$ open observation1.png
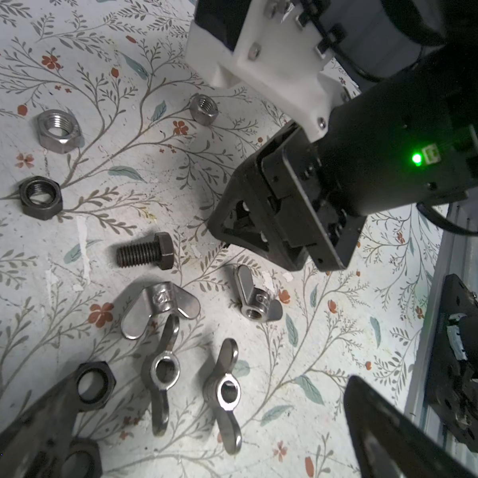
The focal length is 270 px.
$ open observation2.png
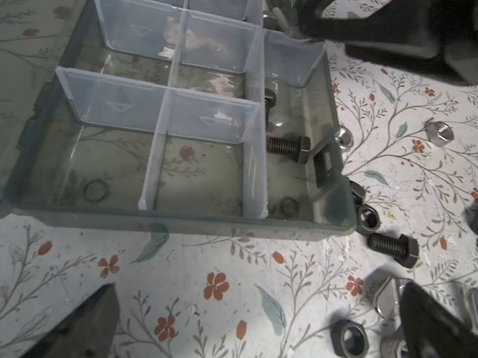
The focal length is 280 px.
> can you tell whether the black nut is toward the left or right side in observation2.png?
right
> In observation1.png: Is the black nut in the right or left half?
left
